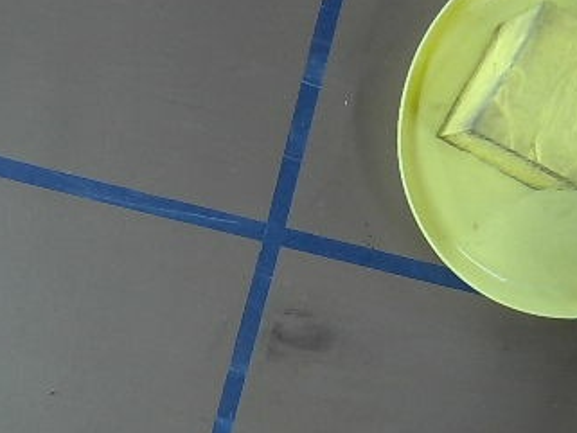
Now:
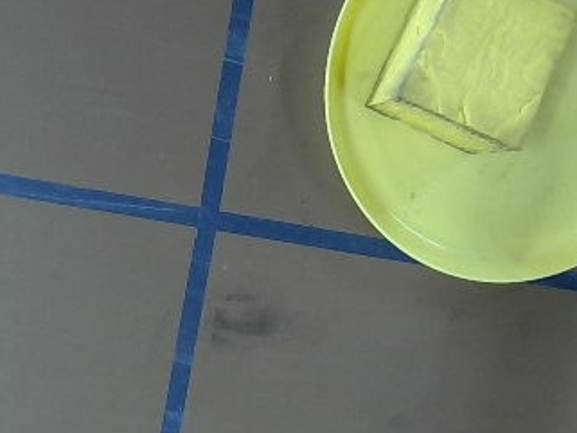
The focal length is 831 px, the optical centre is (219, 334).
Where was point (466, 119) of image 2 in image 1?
[537, 156]
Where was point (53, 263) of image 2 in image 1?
[121, 265]
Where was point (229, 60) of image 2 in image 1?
[307, 82]
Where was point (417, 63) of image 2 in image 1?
[493, 99]
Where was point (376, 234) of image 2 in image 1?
[437, 261]
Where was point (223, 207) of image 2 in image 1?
[290, 224]
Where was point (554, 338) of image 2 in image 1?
out of view
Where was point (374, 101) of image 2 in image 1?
[446, 132]
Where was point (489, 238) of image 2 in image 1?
[548, 273]
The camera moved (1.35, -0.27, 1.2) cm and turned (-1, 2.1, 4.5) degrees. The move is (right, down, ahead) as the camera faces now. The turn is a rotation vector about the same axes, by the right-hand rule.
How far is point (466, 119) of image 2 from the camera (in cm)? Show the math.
In image 1: (537, 156)
Lens distortion: small
Corrected for the turn = (537, 156) rotated by (1, -2.1, -4.5) degrees = (489, 120)
Shift in x = 489 - 466 = 23 px
Pixels from centre = 489 - 219 = 270 px
Depth = (focal length × move right - pixels from centre × move ahead) / shift = (831 × 1.35 - 270 × 1.2) / 23 = (1121.85 - 324) / 23 = 797.85 / 23 = 34.7 cm
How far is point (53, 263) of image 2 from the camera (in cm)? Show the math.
In image 1: (121, 265)
Lens distortion: small
Corrected for the turn = (121, 265) rotated by (1, -2.1, -4.5) degrees = (84, 259)
Shift in x = 84 - 53 = 31 px
Pixels from centre = 84 - 219 = -135 px
Depth = (focal length × move right - pixels from centre × move ahead) / shift = (831 × 1.35 - (-135) × 1.2) / 31 = (1121.85 - (-162)) / 31 = 1283.85 / 31 = 41.4 cm
